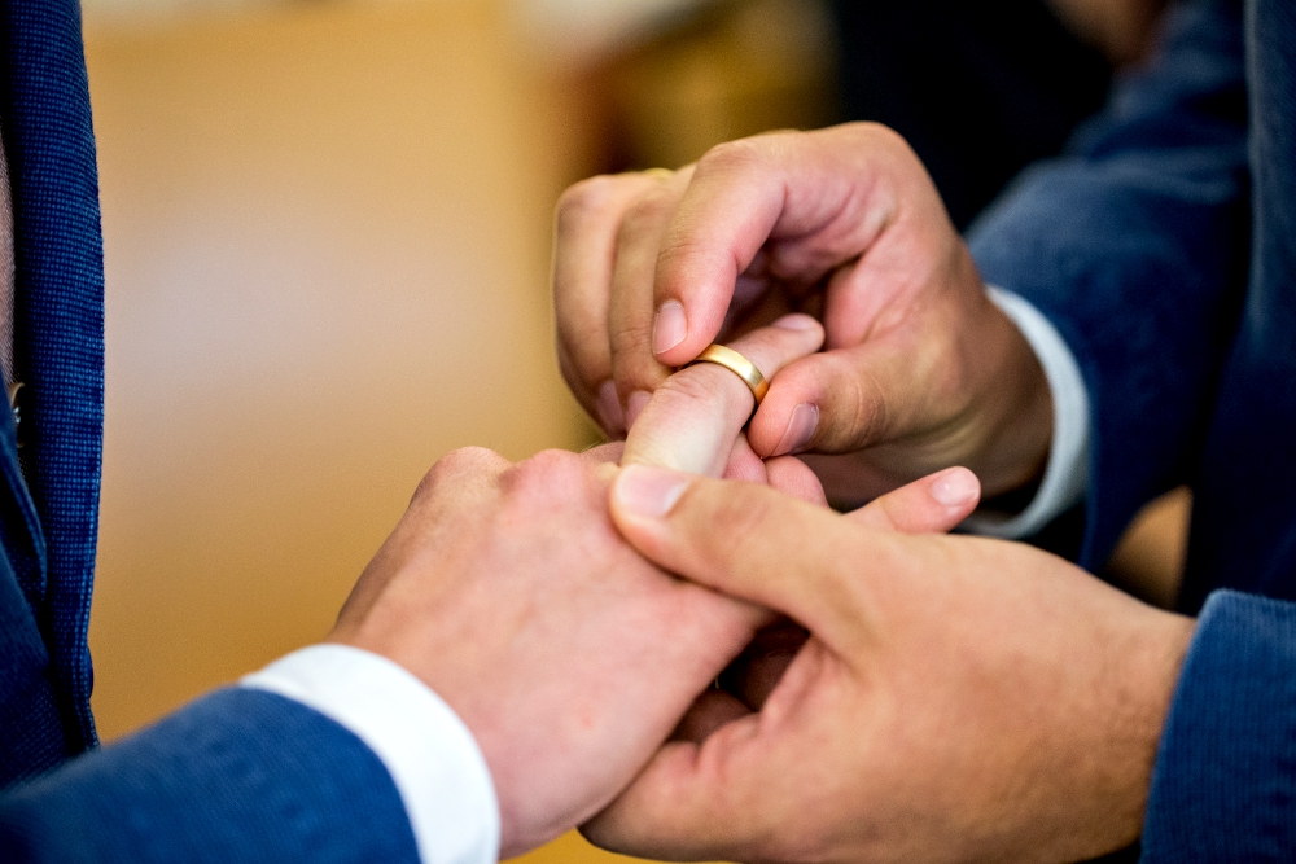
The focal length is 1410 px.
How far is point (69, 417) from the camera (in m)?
0.266
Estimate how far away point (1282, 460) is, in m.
0.350
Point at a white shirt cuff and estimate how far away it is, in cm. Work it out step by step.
Pixel: (1064, 425)
Edges: (1043, 526), (1049, 321)
Apparent size = √((1049 − 1043)² + (526 − 321)²) = 205 px
Real size ≈ 5.7 cm
Depth = focal length × real size / apparent size = 1410 × 5.7 / 205 = 39.2 cm
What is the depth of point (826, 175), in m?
0.332
